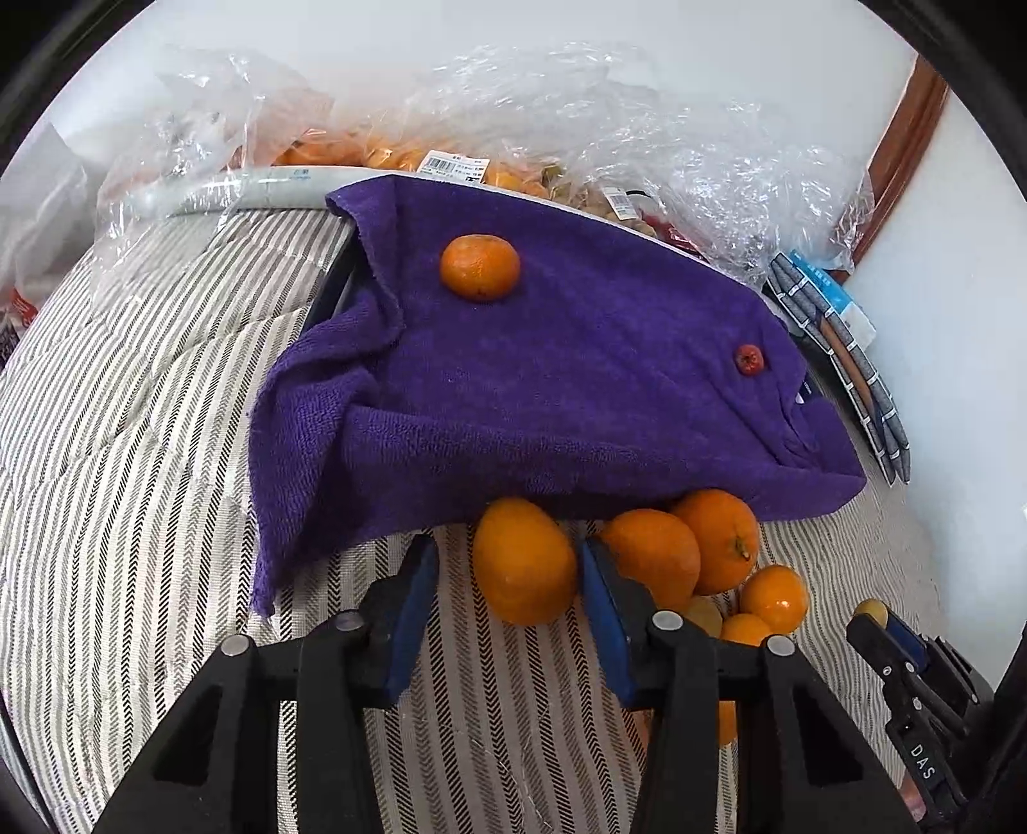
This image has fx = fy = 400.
Q1. Copying the photo's arrangement of the yellow fruit at x=522, y=557 and the small red fruit at x=750, y=363 onto a shelf, which side would the small red fruit at x=750, y=363 occupy, left or right?
A1. Right.

Q2. Would it be wrong to deny that the yellow fruit at x=522, y=557 is to the left of the small red fruit at x=750, y=363, from the camera's perspective?
A2. Yes.

Q3. If fog creeps into the image from the top edge, which of the small red fruit at x=750, y=363 or the yellow fruit at x=522, y=557 is swallowed first?
A3. The small red fruit.

Q4. If a printer prints this photo starting from its top edge, which of the small red fruit at x=750, y=363 or the yellow fruit at x=522, y=557 gets printed first?
A4. The small red fruit.

